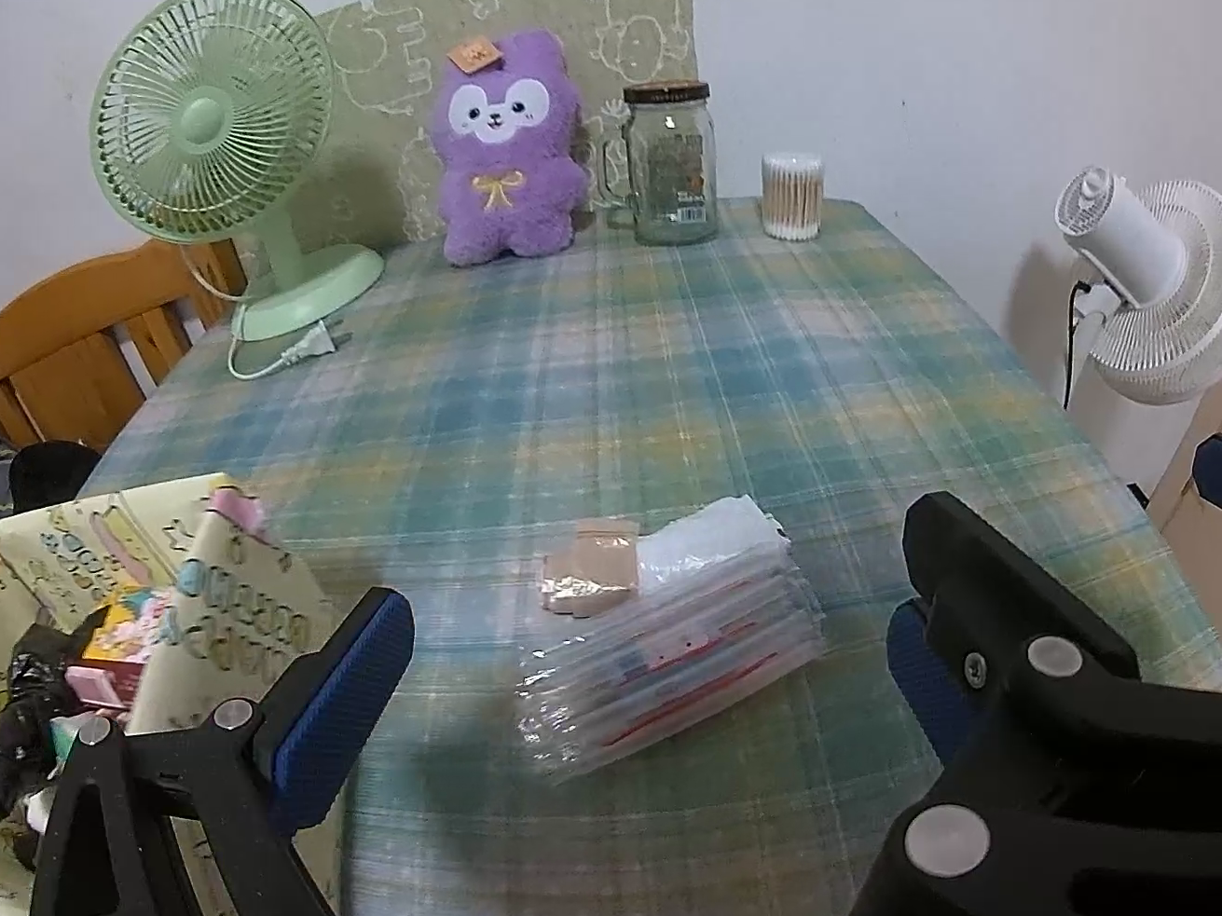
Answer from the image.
Operator: Between the small tan paper packet at [592, 568] and the mint-green desk fan at [217, 124], what's the distance? (in inches) Roughly is fine. Leave out the unit.
Robot: 16
Operator: Pick the farther one: the green printed panel at [632, 12] or the small tan paper packet at [592, 568].
Robot: green printed panel
Operator: nearer the camera? the purple plush rabbit at [506, 152] or the blue-green plaid cloth at [641, 357]
Robot: blue-green plaid cloth
